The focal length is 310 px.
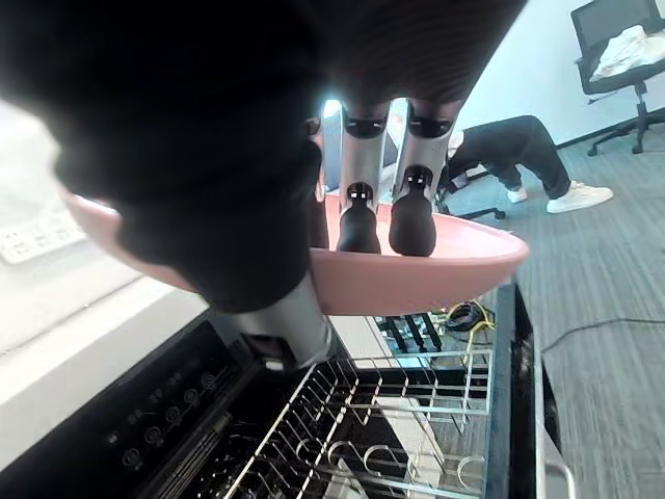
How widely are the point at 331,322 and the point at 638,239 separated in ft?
5.029

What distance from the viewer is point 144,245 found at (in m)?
0.070

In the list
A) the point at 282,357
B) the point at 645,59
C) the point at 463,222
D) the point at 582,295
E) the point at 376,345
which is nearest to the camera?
the point at 282,357

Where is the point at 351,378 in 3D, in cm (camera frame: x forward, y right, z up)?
(54.3, 4.8, -20.1)

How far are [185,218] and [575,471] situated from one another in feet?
3.131

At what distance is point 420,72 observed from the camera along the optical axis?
0.066 meters

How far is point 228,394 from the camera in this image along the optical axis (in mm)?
379

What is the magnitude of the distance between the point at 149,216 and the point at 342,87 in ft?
0.157

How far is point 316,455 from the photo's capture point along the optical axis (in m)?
0.443

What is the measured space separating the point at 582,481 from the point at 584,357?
0.408 metres

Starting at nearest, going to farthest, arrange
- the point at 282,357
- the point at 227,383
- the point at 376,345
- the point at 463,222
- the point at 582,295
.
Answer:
the point at 282,357, the point at 463,222, the point at 227,383, the point at 376,345, the point at 582,295

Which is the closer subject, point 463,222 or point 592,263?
point 463,222

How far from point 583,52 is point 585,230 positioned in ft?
4.615

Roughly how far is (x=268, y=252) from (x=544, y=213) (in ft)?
8.233

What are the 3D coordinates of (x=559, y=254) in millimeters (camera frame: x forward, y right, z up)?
(1538, 1152, 40)

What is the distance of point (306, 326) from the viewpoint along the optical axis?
8.8cm

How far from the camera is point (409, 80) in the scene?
6.9cm

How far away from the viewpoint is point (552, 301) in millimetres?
1244

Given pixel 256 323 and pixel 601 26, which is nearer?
pixel 256 323

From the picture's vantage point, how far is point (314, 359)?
0.100 metres

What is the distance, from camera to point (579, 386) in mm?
856

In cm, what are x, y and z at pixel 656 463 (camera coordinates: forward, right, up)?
(60.1, 66.2, -40.0)

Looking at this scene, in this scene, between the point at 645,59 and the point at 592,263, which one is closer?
the point at 592,263
